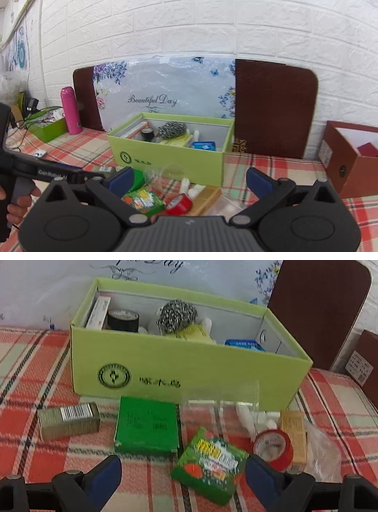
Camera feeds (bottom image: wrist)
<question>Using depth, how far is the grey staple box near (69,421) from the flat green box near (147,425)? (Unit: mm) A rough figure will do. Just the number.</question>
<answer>77</answer>
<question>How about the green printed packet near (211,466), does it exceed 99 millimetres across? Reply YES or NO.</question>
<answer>NO</answer>
